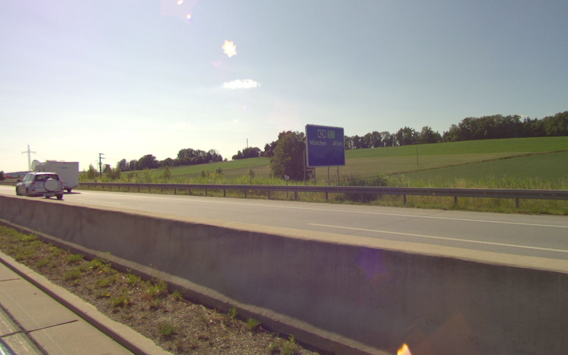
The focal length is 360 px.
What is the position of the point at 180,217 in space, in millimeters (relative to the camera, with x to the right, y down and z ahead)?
(-3425, 1277, 11828)

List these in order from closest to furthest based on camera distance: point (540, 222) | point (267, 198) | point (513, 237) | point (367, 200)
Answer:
point (513, 237) < point (540, 222) < point (367, 200) < point (267, 198)

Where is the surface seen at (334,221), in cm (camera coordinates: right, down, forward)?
(143, 121, 1008)

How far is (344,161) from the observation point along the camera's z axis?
74.4 ft

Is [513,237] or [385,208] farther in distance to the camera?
[385,208]

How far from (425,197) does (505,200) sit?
3174 mm

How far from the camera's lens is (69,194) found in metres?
18.4

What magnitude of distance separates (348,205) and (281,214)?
4.83 meters

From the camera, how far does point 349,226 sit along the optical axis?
9.33 meters

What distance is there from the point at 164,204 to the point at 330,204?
834 centimetres

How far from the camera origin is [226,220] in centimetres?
1077

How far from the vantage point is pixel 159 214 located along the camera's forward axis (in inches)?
515

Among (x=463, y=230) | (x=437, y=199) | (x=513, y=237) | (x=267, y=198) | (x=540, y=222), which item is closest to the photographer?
(x=513, y=237)

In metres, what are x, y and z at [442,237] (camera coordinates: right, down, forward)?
(3.31, 1.21, 7.48)

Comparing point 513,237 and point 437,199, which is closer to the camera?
point 513,237

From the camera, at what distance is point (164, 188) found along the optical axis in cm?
2791

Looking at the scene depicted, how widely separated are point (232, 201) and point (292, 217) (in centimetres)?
879

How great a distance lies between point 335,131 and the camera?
73.2 ft

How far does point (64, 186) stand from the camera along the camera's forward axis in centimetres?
1830

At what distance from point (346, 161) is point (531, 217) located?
12.1 m

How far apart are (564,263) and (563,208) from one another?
1368cm

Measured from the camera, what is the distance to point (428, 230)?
8.38m

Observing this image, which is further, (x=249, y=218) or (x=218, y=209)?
(x=218, y=209)
